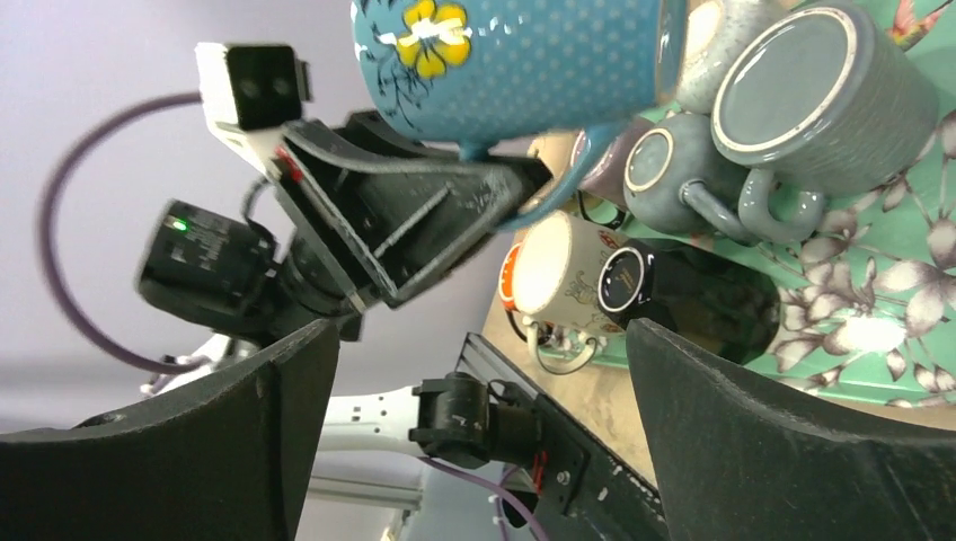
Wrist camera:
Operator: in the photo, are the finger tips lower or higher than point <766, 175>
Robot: In the photo, the finger tips appear lower than point <766, 175>.
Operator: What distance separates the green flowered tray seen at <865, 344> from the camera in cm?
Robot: It's 29.3 cm away.
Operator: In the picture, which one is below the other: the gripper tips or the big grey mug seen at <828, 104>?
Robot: The gripper tips appear below the big grey mug seen at <828, 104> in the picture.
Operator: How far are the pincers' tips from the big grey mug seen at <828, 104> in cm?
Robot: About 24.5 cm.
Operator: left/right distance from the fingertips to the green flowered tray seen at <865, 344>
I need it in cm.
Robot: Best guess: 23.0 cm right.
